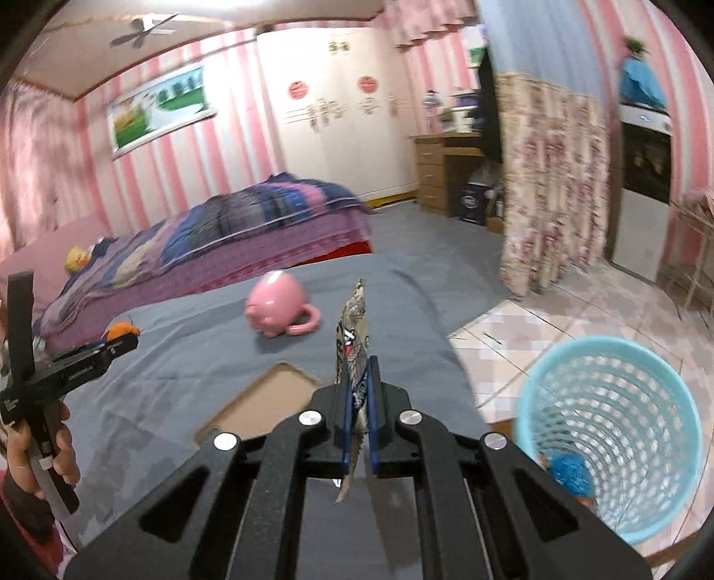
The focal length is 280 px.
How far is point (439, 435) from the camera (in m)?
0.07
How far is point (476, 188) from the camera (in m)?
1.93
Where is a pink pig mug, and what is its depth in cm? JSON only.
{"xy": [276, 303], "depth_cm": 35.7}
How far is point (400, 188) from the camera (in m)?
2.96
